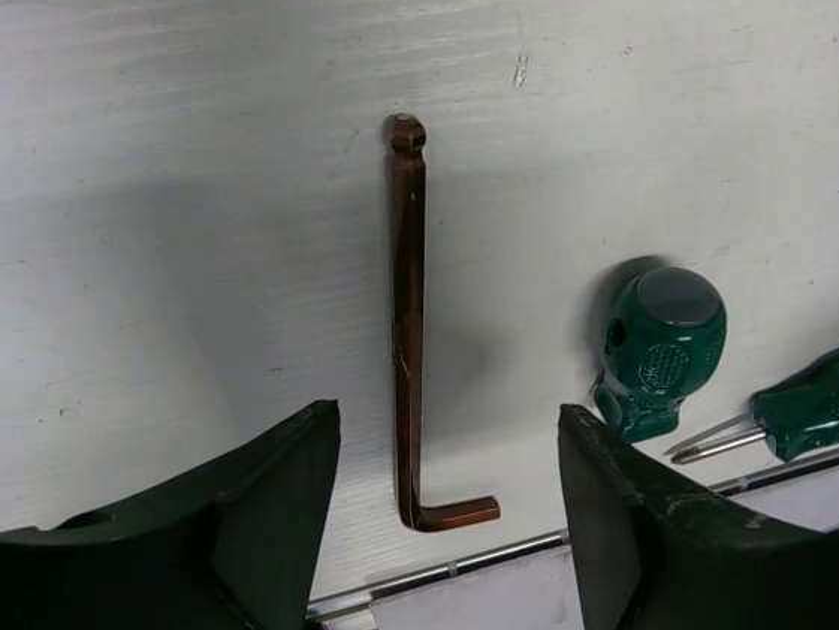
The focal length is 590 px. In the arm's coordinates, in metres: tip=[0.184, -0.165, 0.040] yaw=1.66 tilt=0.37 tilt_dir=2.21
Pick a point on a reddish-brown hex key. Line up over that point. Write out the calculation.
Reddish-brown hex key: pixel (404, 328)
Where the gripper would land: (421, 353)
Error right in the picture ≈ -0.004 m
Error up in the picture ≈ 0.010 m
Picture right, in the arm's axes = (cos(yaw), sin(yaw)) = (cos(1.66), sin(1.66)) = (-0.089, 0.996)
Picture up, in the arm's axes = (-sin(yaw), cos(yaw)) = (-0.996, -0.089)
Move = error right × picture right + error up × picture up = -0.004 × (-0.089, 0.996) + 0.010 × (-0.996, -0.089) = (-0.010, -0.005) m
New position = tip + move = (0.184, -0.165) + (-0.010, -0.005) = (0.174, -0.170) m
Distance to move = √((-0.010)² + (-0.005)²) = 0.011 m
Lined up before moving (within 0.02 m)? 0.011 < 0.02, so yes
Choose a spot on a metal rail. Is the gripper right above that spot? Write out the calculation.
Metal rail: pixel (450, 569)
Where the gripper would land: (421, 353)
Error right in the picture ≈ 0.007 m
Error up in the picture ≈ -0.134 m
Picture right, in the arm's axes = (cos(yaw), sin(yaw)) = (cos(1.66), sin(1.66)) = (-0.089, 0.996)
Picture up, in the arm's axes = (-sin(yaw), cos(yaw)) = (-0.996, -0.089)
Move = error right × picture right + error up × picture up = 0.007 × (-0.089, 0.996) + (-0.134) × (-0.996, -0.089) = (0.133, 0.019) m
New position = tip + move = (0.184, -0.165) + (0.133, 0.019) = (0.317, -0.146) m
Distance to move = √(0.133² + 0.019²) = 0.134 m
Lined up (within 0.02 m)? 0.134 ≥ 0.02, so no
